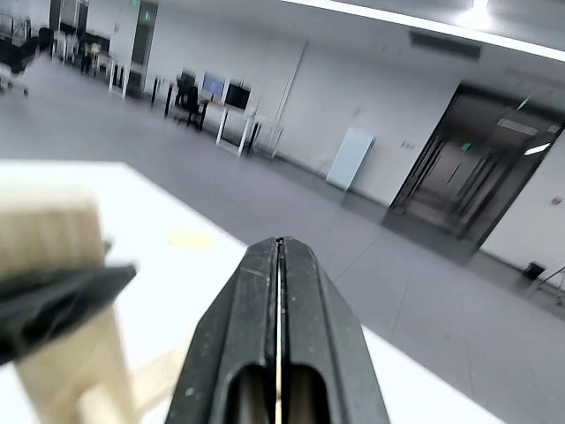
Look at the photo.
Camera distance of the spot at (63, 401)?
10.3 cm
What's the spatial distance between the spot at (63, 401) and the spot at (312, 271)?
11.2 cm
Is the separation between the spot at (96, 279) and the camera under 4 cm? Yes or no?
No
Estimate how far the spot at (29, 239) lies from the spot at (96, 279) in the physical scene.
2.2 cm
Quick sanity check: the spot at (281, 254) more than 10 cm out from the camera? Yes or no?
No
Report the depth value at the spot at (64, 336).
9.2 cm
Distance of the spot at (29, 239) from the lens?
8.2 cm
